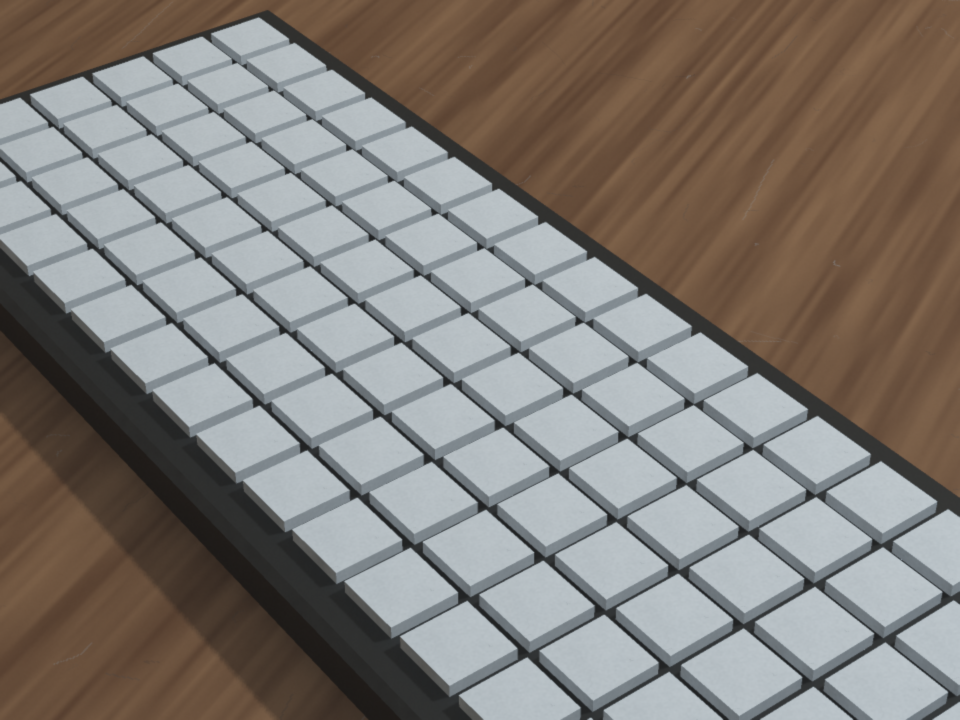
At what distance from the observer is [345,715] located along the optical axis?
0.395m

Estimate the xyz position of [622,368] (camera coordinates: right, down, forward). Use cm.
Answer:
(3.2, 0.2, 45.9)

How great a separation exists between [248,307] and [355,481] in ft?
0.220

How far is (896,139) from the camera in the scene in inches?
22.25

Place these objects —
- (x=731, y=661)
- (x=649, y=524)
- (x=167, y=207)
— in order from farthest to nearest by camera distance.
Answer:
(x=167, y=207) → (x=649, y=524) → (x=731, y=661)

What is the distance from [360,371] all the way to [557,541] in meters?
0.070

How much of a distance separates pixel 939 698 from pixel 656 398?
10.0 cm

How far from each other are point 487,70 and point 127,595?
0.232m

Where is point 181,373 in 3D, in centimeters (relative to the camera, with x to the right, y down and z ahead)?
(-6.7, 0.3, 45.6)

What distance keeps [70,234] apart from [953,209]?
0.752 feet

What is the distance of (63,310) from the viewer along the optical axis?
47.7cm

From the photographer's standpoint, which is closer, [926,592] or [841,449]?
[926,592]

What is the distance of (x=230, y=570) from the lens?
423 millimetres

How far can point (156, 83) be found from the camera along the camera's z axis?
0.556 meters

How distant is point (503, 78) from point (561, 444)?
0.187 meters

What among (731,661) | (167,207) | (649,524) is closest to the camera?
(731,661)

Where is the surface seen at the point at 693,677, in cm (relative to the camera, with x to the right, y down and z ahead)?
(4.0, 6.0, 38.1)

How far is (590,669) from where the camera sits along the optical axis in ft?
1.252

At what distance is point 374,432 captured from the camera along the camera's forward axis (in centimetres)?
43.7

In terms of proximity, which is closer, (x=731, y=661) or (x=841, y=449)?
(x=731, y=661)

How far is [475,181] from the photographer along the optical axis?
20.33 inches

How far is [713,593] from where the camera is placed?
0.400 meters
